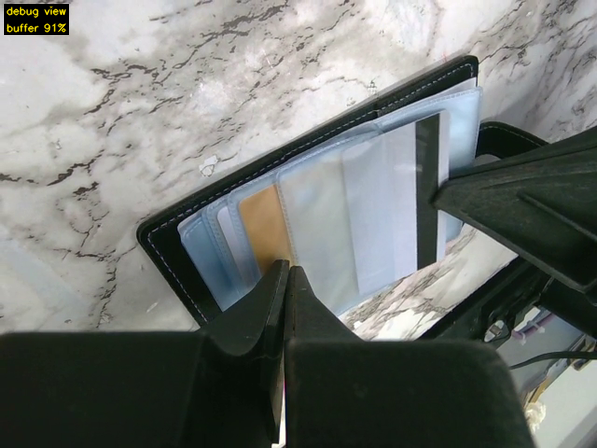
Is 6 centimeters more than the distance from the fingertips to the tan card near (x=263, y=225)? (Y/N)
Y
